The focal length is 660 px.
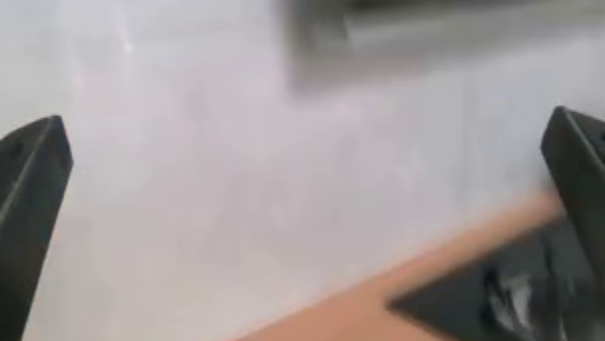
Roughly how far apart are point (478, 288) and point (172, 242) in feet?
1.47

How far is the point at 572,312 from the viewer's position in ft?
2.60

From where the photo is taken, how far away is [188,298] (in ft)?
2.59

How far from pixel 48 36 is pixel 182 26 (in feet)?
0.49

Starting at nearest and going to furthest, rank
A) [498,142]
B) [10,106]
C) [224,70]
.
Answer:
[10,106]
[224,70]
[498,142]

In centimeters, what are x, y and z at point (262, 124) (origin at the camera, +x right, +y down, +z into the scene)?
(-5.1, -5.7, 80.3)

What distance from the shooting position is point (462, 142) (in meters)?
1.05

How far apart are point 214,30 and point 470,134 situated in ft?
1.60

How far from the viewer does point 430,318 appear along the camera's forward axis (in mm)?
884

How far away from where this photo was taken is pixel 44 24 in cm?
59.2

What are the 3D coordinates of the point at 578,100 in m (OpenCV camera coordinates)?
(0.523, -0.134, 1.266)

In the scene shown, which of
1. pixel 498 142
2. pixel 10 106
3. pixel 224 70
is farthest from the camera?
pixel 498 142

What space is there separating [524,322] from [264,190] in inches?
14.37

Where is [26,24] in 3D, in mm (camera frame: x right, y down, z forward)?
(-255, -135, 580)

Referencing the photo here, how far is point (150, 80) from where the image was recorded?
2.236 feet

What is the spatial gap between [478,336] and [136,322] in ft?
1.39

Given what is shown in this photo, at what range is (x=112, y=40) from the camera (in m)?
0.64

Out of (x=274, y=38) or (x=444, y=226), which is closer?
(x=274, y=38)

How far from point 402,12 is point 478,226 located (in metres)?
0.55

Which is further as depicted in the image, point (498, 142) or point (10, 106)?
point (498, 142)

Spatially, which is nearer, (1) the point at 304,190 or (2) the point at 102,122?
(2) the point at 102,122

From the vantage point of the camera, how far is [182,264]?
2.531ft

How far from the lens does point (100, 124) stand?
25.75 inches
